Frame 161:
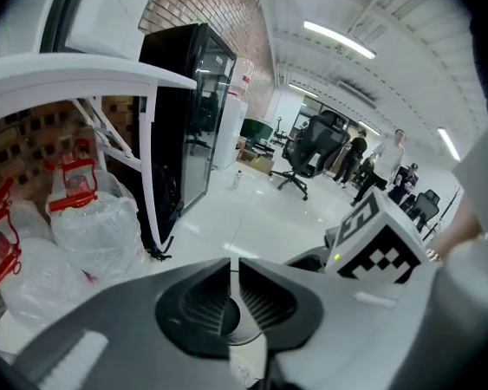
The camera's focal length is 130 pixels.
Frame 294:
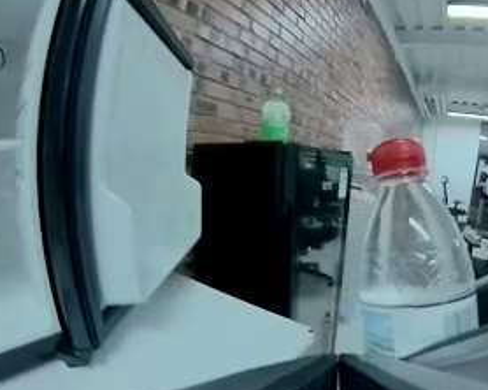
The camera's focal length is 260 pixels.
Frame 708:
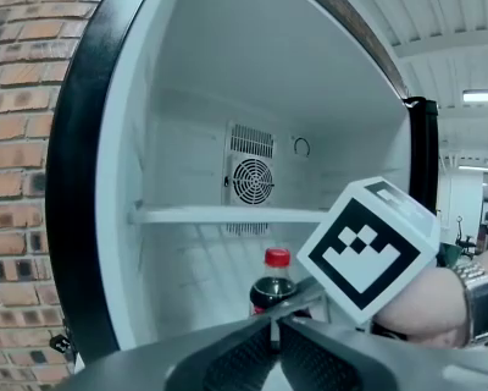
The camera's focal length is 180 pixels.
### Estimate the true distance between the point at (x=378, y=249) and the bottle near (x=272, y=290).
0.14m.

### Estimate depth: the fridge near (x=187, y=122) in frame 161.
0.50m.

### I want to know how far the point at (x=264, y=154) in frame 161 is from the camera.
1.93m.

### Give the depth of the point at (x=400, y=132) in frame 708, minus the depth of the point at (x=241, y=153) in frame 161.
-1.75m.

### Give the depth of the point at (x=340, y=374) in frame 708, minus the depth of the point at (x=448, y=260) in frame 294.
-0.05m.

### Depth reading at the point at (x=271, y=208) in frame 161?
1.28m.

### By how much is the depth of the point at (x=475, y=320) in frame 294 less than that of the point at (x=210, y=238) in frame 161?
0.70m.

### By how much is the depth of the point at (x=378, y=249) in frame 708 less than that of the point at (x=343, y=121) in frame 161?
1.02m.

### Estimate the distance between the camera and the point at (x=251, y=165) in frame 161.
2.05m.

